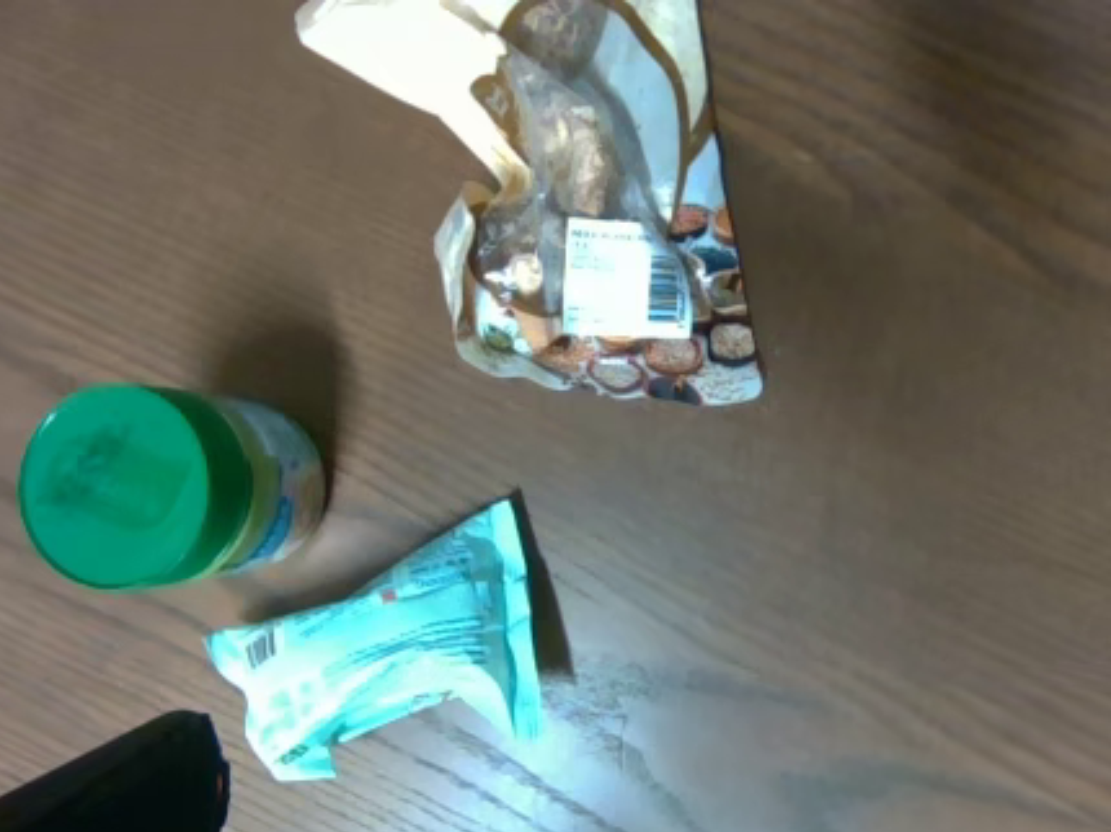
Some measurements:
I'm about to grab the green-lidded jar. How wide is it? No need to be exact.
approx. 6 centimetres
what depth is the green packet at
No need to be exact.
approx. 29 centimetres
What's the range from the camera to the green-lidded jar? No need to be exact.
approx. 26 centimetres
